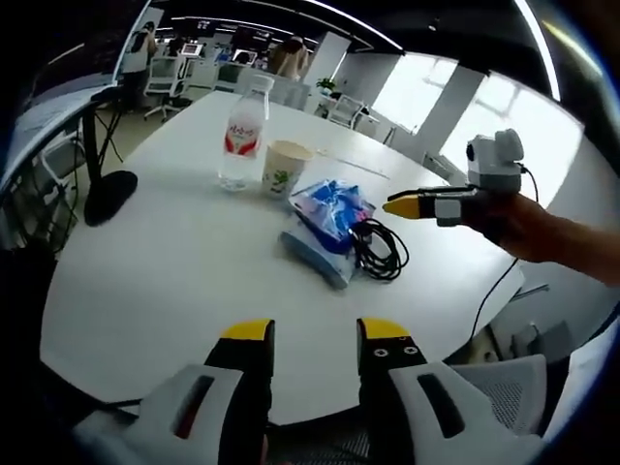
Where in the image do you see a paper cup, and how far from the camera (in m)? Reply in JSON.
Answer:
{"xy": [285, 170], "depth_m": 0.283}

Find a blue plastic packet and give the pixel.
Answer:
(334, 206)

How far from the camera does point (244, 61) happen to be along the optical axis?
1710mm

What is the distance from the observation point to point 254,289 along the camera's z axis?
0.199 metres

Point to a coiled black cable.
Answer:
(380, 250)

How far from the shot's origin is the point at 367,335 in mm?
94

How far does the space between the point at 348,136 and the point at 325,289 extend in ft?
2.928

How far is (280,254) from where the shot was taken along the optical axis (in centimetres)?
24.7

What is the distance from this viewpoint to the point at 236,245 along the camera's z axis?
22.8 centimetres

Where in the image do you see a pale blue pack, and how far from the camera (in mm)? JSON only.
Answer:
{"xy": [312, 255], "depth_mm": 240}

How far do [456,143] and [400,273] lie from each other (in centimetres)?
304.2

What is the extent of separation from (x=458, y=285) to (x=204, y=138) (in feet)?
2.190

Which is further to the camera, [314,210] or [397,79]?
[397,79]

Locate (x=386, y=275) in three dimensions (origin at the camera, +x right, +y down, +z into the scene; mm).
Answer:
(107, 68, 296)

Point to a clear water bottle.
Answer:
(240, 136)

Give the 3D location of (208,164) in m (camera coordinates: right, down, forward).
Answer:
(-0.191, -0.120, 0.316)

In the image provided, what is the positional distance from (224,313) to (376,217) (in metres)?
0.348

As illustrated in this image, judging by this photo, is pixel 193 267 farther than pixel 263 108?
No

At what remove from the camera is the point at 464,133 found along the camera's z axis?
2129 millimetres

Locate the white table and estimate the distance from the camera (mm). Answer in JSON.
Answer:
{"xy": [174, 281], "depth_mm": 162}

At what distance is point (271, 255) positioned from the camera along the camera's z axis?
24.1 cm

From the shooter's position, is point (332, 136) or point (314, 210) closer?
point (314, 210)

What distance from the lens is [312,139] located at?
64.0cm
